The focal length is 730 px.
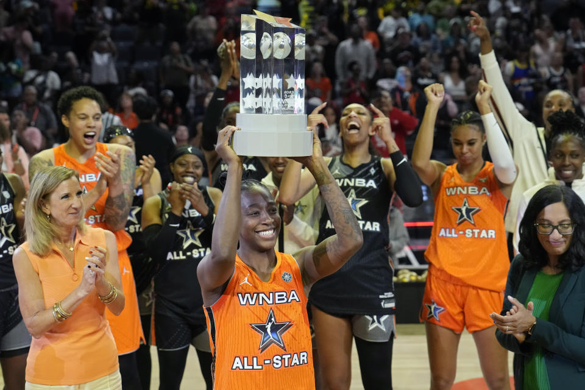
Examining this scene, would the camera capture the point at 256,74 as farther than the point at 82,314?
No

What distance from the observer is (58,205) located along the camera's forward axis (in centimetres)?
309

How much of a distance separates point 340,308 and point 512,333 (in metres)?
1.24

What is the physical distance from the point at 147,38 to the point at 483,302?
9.87 m

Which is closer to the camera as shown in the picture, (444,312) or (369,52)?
(444,312)

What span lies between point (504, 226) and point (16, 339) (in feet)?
9.04

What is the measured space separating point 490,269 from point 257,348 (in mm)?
1834

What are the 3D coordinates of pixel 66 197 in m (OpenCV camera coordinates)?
(-0.97, 0.01, 3.11)

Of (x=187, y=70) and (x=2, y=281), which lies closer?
(x=2, y=281)

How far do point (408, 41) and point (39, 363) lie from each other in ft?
31.7

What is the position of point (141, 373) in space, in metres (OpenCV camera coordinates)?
(-0.87, 1.03, 4.21)

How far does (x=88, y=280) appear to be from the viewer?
2928 mm

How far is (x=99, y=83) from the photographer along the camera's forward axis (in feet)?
35.6

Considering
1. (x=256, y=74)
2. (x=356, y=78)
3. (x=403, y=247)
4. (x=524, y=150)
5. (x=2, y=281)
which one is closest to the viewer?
(x=256, y=74)

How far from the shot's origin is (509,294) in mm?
3008

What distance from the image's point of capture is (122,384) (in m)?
3.57

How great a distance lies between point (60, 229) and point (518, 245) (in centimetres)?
193

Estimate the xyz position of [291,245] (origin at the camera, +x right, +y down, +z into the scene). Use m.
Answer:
(-0.01, 0.30, 4.29)

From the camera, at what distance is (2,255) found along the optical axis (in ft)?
12.4

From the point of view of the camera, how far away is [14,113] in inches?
333

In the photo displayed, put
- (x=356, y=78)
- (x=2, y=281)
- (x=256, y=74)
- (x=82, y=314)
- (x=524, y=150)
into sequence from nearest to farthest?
(x=256, y=74) → (x=82, y=314) → (x=2, y=281) → (x=524, y=150) → (x=356, y=78)

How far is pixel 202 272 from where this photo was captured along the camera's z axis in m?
2.55

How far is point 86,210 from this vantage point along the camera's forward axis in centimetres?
348
